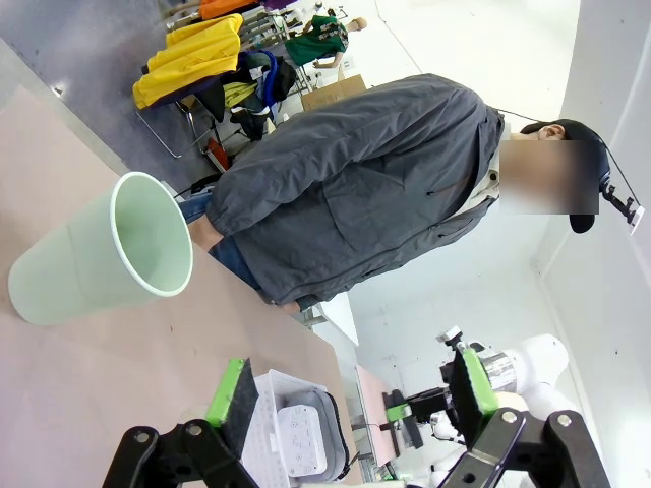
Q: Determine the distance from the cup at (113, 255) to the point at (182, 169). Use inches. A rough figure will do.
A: 89
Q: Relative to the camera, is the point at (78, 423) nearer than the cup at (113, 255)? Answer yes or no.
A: No.
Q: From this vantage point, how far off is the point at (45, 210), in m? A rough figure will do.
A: 0.29
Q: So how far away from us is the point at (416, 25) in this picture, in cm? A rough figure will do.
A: 312
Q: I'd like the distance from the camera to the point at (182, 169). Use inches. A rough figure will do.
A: 86
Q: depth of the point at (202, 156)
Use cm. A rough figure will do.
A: 254
